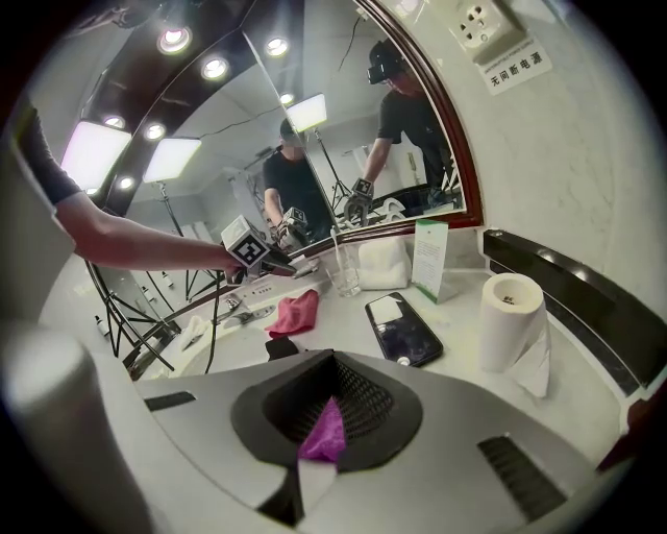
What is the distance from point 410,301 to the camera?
0.301 metres

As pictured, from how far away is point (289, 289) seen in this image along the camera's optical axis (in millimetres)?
587

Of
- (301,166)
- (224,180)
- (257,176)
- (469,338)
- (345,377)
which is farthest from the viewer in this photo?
(257,176)

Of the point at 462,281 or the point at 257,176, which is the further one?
the point at 257,176

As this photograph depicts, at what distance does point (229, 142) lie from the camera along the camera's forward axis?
4.025ft

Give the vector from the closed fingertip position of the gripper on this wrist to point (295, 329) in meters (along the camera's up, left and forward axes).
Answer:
(-0.085, 0.088, 0.245)

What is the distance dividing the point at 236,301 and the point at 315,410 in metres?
0.548

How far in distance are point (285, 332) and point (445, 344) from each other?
330 mm

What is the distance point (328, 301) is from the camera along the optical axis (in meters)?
0.430

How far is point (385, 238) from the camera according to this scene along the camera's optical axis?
38.0 cm

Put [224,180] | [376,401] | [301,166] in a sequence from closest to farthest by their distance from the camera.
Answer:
1. [376,401]
2. [301,166]
3. [224,180]

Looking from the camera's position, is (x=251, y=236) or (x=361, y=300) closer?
(x=251, y=236)

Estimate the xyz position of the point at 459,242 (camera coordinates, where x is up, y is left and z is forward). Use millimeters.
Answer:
(60, -260, 279)

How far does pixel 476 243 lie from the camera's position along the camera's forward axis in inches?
10.06

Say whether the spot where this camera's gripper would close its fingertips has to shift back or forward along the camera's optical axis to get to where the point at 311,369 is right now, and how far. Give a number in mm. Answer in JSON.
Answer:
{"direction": "back", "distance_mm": 28}

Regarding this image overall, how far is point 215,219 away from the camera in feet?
6.059

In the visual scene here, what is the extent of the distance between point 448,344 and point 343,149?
240.0cm

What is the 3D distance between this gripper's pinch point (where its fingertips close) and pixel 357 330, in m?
0.205

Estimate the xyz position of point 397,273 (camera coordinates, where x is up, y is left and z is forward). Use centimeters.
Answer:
(-0.7, -14.3, 34.8)

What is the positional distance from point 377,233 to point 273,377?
39.1cm

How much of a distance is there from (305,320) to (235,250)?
8.77 inches

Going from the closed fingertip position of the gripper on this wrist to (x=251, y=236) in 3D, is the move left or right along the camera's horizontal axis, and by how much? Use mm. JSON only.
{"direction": "left", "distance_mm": 161}

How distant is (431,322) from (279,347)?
0.281 metres

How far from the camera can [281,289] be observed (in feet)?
1.935

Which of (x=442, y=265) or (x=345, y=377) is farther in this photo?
(x=442, y=265)

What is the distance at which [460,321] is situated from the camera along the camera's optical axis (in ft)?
0.678

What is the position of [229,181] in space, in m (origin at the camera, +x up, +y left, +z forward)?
(1.182, 1.410, 1.690)
